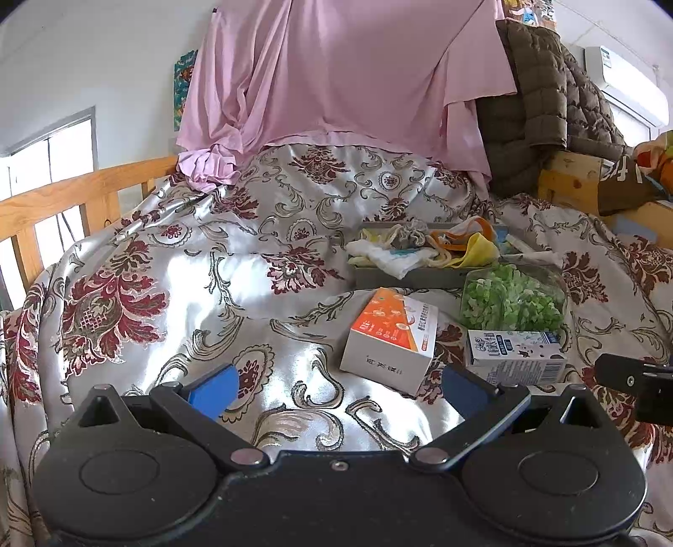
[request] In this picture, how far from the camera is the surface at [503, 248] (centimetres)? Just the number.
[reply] 47.5
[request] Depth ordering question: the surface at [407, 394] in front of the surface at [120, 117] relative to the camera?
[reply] Yes.
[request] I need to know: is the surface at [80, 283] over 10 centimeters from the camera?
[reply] Yes.
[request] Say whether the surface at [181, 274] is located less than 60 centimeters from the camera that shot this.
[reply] Yes.
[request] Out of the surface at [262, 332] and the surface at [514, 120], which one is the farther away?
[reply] surface at [514, 120]
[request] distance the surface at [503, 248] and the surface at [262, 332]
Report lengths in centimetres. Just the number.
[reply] 40.7
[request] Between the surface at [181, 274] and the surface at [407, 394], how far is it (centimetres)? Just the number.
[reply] 27.3
